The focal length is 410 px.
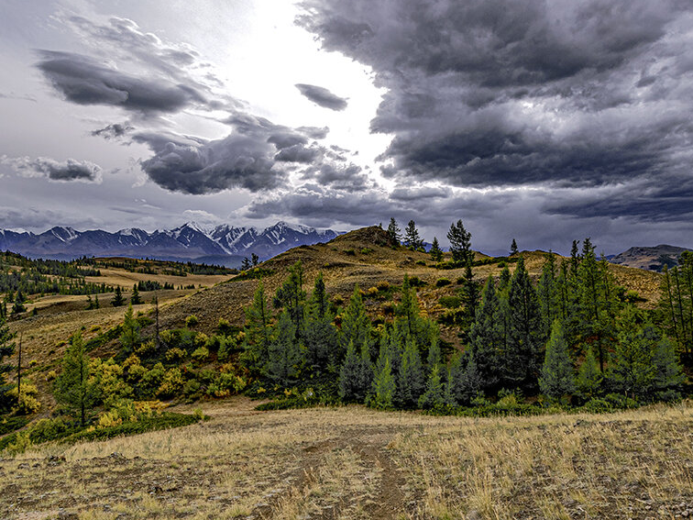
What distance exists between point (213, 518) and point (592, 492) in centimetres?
911

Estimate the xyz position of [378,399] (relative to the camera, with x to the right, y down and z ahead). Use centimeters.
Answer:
(322, 1286, 3795)

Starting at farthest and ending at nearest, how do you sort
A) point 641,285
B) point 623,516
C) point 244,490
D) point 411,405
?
point 641,285 > point 411,405 > point 244,490 > point 623,516

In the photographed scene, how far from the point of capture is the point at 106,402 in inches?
1740

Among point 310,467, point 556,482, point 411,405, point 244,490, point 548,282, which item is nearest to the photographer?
point 556,482

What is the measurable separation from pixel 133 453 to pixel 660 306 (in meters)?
51.7

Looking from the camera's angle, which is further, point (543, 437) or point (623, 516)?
point (543, 437)

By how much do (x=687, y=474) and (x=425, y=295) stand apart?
62.4 metres

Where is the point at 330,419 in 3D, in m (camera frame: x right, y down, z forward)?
(-0.90, 12.00, 31.43)

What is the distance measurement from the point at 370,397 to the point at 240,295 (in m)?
42.4

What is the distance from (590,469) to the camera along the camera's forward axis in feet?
33.8

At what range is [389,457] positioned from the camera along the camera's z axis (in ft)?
52.5

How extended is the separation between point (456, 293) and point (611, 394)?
36.7 meters

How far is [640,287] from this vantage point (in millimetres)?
62245

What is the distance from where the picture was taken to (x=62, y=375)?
124 feet

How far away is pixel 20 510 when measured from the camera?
12957 mm

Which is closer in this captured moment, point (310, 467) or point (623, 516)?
point (623, 516)

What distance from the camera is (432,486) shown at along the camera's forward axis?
37.1 ft

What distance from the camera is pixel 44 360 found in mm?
64511

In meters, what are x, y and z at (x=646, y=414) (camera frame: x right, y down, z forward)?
(13.64, 7.08, 17.44)

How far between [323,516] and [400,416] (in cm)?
2296

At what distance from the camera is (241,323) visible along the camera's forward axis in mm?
65952

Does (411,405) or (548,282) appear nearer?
(411,405)
